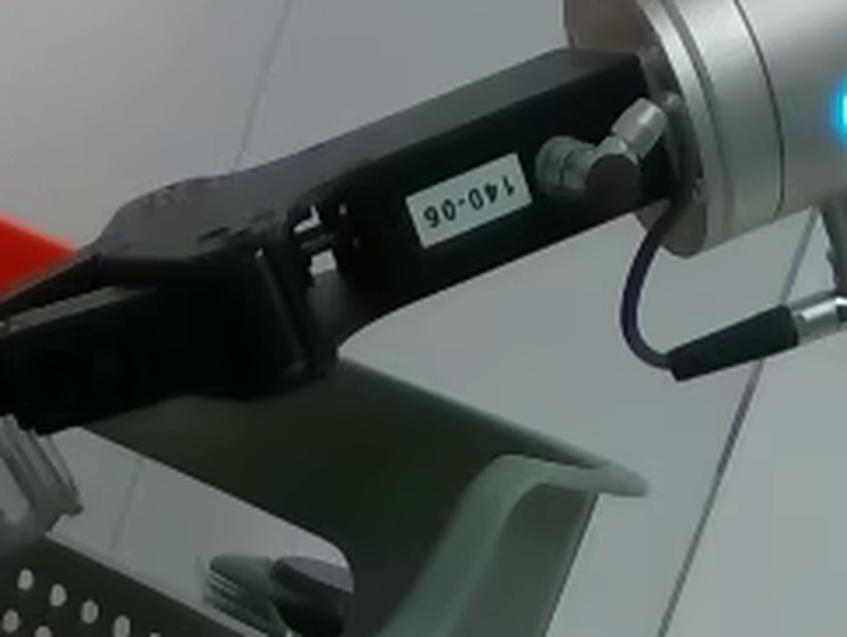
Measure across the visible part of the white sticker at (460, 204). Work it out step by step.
Actual size ≈ 2.2 cm
Edge pixels: (415, 223), (522, 179)
Size in pixels = √((522 − 415)² + (223 − 179)²) = 116 px
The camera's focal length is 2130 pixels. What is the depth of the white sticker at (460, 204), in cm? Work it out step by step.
Depth = focal length × actual size / size in pixels = 2130 × 2.2 / 116 = 40.4 cm
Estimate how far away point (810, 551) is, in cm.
96.2
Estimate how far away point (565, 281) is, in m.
0.83
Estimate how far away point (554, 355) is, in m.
0.84
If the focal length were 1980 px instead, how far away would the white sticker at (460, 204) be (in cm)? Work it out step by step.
Depth = focal length × actual size / size in pixels = 1980 × 2.2 / 116 = 37.6 cm
